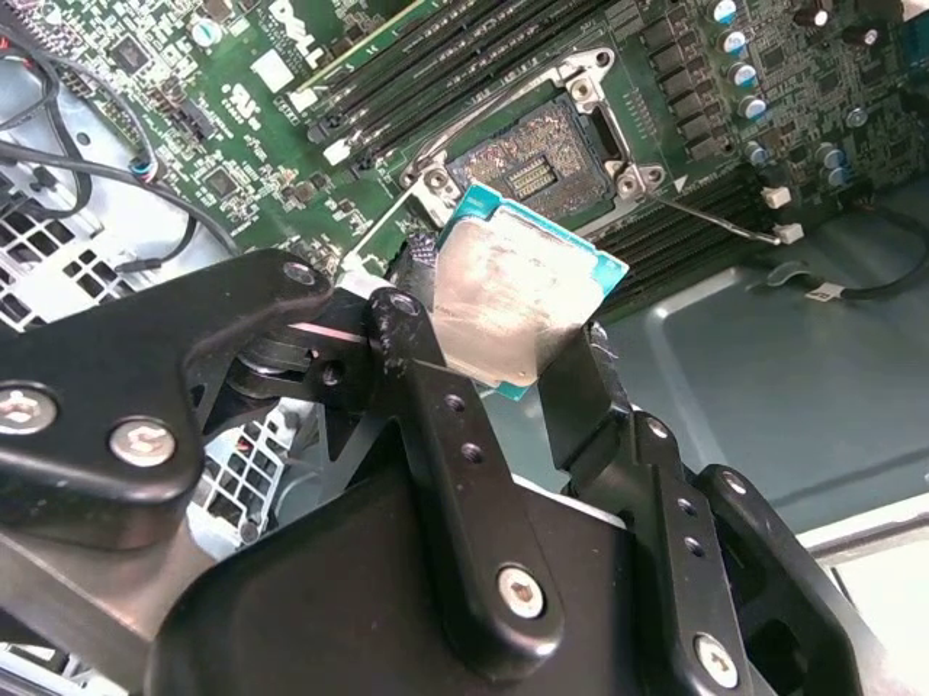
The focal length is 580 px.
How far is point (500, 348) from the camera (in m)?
0.15
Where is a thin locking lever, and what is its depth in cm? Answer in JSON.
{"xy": [714, 218], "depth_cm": 26.4}
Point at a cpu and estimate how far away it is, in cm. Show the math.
Location: (511, 308)
Opposite edges: (441, 232), (567, 339)
Size in the image = √((567 - 441)² + (339 - 232)²) = 165 px
Actual size ≈ 4.3 cm
Depth = focal length · actual size / size in the image = 580 · 4.3 / 165 = 15.1 cm
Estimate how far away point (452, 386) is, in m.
0.09
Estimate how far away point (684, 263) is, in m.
0.28
